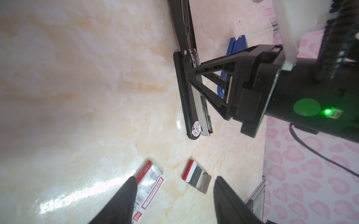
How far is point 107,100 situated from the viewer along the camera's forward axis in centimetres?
14.5

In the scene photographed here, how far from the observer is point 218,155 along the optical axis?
323mm

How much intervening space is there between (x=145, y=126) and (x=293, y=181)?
798 millimetres

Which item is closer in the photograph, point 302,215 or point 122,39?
point 122,39

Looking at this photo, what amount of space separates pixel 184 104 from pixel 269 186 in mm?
763

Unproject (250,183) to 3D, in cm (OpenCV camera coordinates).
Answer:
(31.1, 27.5, 51.3)

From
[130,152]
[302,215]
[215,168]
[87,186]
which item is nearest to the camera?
[87,186]

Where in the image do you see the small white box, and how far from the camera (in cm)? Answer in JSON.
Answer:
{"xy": [150, 184], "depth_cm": 17.7}

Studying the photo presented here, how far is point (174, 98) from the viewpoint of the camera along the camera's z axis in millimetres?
212

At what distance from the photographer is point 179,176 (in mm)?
233

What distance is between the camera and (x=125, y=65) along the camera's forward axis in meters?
0.16

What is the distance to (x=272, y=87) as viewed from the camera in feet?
0.30

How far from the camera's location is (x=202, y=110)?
220 millimetres

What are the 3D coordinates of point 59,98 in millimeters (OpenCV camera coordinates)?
(-109, -11, 118)

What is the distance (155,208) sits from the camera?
0.20 m

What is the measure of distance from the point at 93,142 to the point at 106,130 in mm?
18
